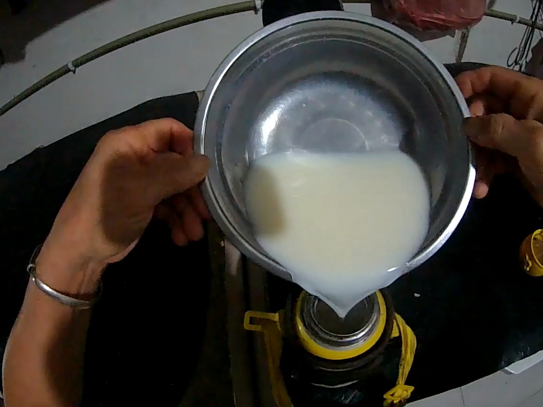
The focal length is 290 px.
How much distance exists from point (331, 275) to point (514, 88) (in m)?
0.171

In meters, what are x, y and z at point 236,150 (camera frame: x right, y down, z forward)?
(-0.026, -0.040, 0.218)

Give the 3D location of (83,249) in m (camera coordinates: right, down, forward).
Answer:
(-0.103, 0.024, 0.136)

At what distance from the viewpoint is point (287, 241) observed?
0.193 m

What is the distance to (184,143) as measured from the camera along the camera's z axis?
0.606ft

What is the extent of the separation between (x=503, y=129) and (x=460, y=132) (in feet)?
0.126

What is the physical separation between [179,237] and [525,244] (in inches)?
17.77

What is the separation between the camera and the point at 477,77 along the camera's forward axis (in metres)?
0.145

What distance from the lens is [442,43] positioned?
726mm

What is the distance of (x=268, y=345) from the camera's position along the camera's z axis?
0.751 ft

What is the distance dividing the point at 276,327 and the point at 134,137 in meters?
0.184

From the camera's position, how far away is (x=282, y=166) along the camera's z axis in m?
0.227

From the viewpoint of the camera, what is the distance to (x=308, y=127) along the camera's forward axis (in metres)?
0.231

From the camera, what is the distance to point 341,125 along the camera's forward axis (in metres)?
0.228

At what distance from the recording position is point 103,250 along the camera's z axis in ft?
0.466

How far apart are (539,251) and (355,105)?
1.217ft

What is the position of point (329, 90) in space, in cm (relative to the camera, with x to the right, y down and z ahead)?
(4.7, -9.4, 22.9)
